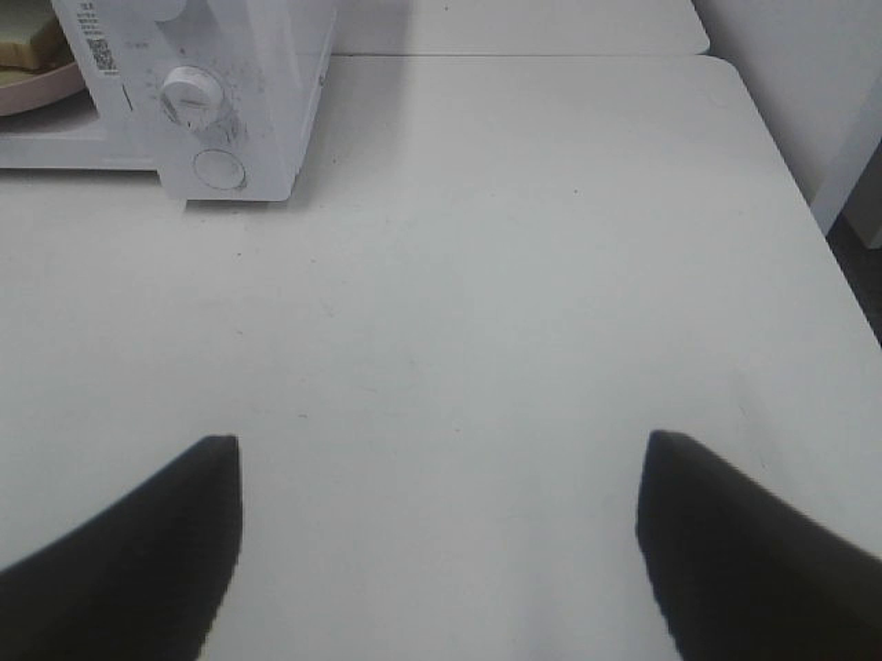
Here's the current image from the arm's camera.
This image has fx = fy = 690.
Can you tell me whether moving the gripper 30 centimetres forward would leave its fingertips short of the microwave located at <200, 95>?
Yes.
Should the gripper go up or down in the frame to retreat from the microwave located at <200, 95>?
down
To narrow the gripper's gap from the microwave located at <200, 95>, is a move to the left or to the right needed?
left
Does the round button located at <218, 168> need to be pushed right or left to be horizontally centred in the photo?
right
